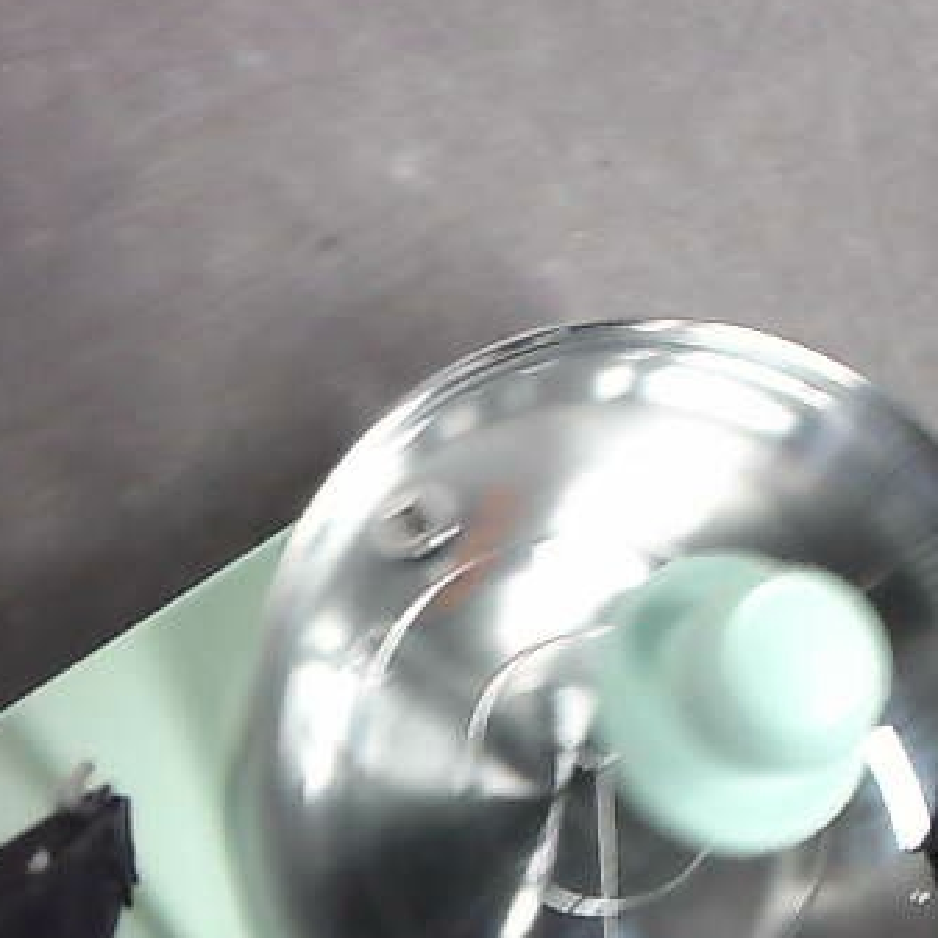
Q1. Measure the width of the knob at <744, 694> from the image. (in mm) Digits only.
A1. 45

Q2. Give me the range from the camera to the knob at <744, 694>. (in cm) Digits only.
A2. 18.7

